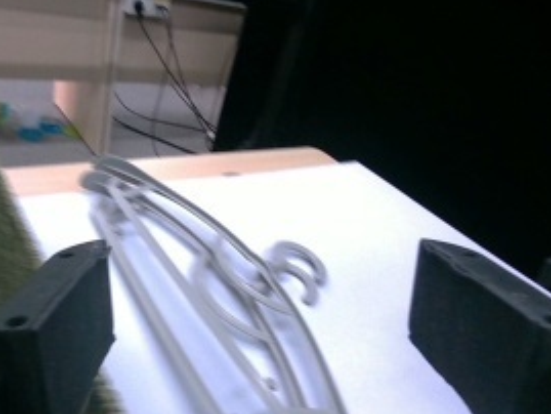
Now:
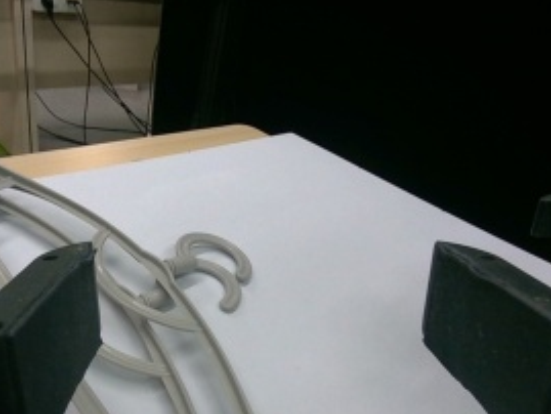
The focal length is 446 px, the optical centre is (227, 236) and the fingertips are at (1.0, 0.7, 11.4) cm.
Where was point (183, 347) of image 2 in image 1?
[280, 324]
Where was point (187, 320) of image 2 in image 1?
[284, 306]
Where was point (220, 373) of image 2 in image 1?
[307, 345]
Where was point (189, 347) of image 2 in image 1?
[285, 324]
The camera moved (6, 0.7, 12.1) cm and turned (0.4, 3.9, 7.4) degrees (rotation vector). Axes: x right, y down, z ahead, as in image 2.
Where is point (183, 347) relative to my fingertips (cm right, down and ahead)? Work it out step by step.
Match in image 1: (280, 324)
Lens distortion: small
Corrected for the turn = (280, 324) rotated by (-0.4, -3.9, -7.4) degrees = (261, 321)
Parallax in x = 261 − 183 = 78 px
Pixels from centre = 261 − 227 = 34 px
Depth = (focal length × move right − pixels from centre × move ahead) / parallax = (446 × 6 − 34 × 12.1) / 78 = (2676 − 411.4) / 78 = 2264.6 / 78 = 29.0 cm
Right of the camera = (x − centre x) × depth / focal length = (183 − 227) × 29.0 / 446 = -2.9 cm
Down from the camera = (y − centre y) × depth / focal length = (347 − 236) × 29.0 / 446 = 7.2 cm
From the fingertips = (right, down, depth) − fingertips = (-2.9, 7.2, 29.0) − (1.0, 0.7, 11.4) = (-3.9, 6.5, 17.6) cm
If I closed now, would that point be between the fingertips? no
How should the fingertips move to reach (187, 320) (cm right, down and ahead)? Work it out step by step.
Match in image 1: (284, 306)
Lens distortion: small
Corrected for the turn = (284, 306) rotated by (-0.4, -3.9, -7.4) degrees = (262, 303)
Parallax in x = 262 − 187 = 75 px
Pixels from centre = 262 − 227 = 35 px
Depth = (focal length × move right − pixels from centre × move ahead) / parallax = (446 × 6 − 35 × 12.1) / 75 = (2676 − 423.5) / 75 = 2252.5 / 75 = 30.0 cm
Right of the camera = (x − centre x) × depth / focal length = (187 − 227) × 30.0 / 446 = -2.7 cm
Down from the camera = (y − centre y) × depth / focal length = (320 − 236) × 30.0 / 446 = 5.7 cm
From the fingertips = (right, down, depth) − fingertips = (-2.7, 5.7, 30.0) − (1.0, 0.7, 11.4) = (-3.7, 5.0, 18.6) cm
If I closed now, would that point be between the fingertips? no
